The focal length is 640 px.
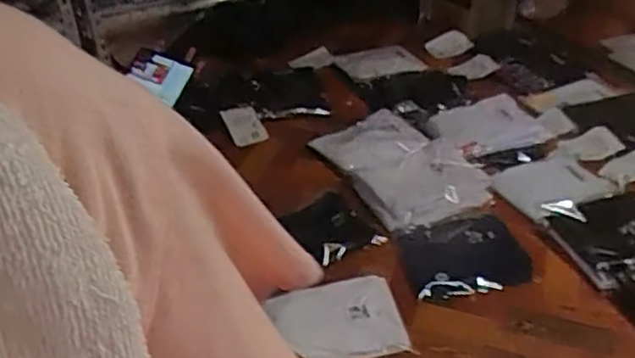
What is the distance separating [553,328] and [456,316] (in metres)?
0.20

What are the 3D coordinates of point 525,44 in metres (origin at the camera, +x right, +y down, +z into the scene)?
(0.868, -0.560, 2.690)

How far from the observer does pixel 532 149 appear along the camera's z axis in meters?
1.87

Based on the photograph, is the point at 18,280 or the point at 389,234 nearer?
the point at 18,280

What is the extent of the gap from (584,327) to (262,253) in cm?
124.3

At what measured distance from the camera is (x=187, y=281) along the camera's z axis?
22.5 centimetres

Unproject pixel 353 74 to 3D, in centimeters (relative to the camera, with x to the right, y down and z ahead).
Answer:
(13.1, -37.9, 233.7)

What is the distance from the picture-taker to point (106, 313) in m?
0.17

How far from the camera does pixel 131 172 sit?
0.650 feet

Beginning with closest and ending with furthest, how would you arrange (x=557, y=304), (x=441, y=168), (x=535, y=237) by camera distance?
(x=557, y=304) < (x=535, y=237) < (x=441, y=168)

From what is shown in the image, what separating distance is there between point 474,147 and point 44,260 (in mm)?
1783

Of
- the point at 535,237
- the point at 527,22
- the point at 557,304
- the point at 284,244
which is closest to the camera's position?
the point at 284,244

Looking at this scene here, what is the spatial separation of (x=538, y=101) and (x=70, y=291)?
7.553 ft

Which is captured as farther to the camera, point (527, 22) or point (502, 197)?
point (527, 22)

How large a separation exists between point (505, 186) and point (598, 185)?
0.24 metres

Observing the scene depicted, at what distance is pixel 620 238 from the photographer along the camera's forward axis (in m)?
1.46

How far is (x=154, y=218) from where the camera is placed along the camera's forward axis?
0.681 ft

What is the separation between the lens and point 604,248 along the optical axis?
1465mm

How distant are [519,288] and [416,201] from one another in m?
0.33

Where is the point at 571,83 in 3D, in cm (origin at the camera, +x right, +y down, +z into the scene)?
(92.8, -34.9, 235.8)

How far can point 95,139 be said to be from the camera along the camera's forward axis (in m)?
0.19

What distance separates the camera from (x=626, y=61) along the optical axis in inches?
95.16

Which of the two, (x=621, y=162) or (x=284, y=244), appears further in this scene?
(x=621, y=162)
